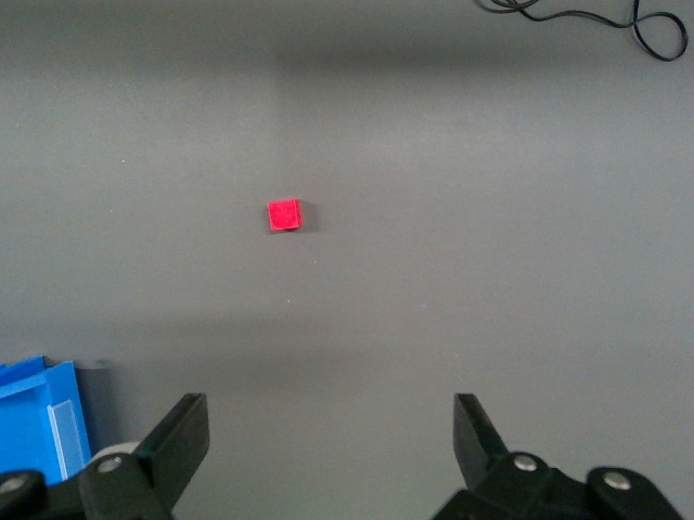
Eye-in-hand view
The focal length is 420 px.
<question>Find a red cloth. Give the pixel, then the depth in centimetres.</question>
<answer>Not in the image.</answer>
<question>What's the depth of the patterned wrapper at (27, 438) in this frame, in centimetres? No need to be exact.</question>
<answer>Patterned wrapper not found.</answer>
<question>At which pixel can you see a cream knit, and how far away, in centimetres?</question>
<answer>Not in the image.</answer>
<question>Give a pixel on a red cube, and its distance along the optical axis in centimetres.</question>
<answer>(285, 215), 56cm</answer>
